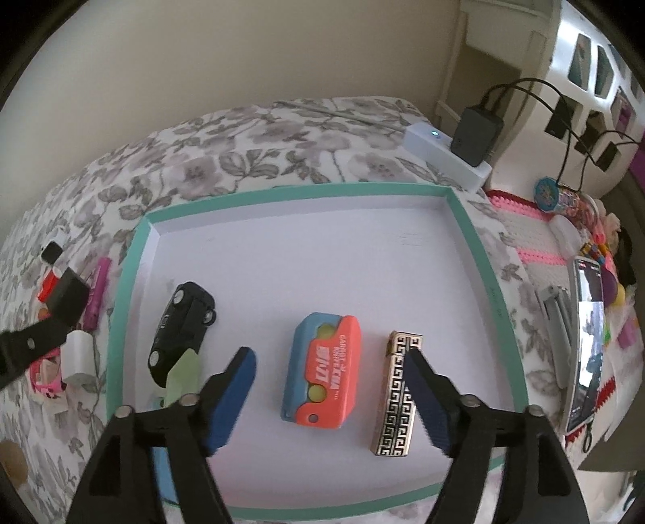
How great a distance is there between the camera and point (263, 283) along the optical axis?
185 millimetres

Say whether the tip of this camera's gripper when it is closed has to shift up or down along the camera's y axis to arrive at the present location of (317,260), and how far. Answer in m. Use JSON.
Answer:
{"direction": "up", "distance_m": 0.054}

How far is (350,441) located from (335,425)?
2.9 cm

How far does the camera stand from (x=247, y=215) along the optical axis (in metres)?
0.208

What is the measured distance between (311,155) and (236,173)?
0.088 m

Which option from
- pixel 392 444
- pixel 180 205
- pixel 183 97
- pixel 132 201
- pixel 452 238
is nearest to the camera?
pixel 392 444

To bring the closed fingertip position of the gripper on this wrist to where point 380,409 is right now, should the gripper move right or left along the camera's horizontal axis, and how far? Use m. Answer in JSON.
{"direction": "right", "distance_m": 0.033}

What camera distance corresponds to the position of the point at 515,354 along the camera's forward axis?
0.451ft

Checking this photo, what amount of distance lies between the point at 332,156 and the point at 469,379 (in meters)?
0.260

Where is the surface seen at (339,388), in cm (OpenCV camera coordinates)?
(0.7, 5.9, 13.1)

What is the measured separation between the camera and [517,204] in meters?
0.259

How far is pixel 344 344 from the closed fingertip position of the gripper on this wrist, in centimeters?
1.7

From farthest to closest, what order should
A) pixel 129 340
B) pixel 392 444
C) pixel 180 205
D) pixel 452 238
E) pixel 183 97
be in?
pixel 183 97 > pixel 452 238 > pixel 180 205 > pixel 129 340 > pixel 392 444

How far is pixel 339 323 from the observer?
150 mm

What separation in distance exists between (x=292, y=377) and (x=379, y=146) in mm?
282

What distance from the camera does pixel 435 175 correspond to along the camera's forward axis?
256 mm

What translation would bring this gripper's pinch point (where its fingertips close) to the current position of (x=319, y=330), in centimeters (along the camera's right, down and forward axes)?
(-0.6, -0.8, 1.9)

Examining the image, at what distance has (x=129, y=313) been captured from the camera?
15.6 centimetres

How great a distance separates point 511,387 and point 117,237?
1.347ft

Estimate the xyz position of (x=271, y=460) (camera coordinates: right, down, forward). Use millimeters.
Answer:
(-36, 114, 128)

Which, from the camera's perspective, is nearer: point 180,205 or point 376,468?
point 376,468

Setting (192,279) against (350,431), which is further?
(192,279)

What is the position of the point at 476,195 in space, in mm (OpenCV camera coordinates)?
(181, -107, 247)

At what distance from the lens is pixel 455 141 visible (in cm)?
22.2

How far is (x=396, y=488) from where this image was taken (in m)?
0.119

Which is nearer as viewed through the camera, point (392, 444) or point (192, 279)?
point (392, 444)

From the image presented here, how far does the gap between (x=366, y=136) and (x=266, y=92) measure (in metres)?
0.236
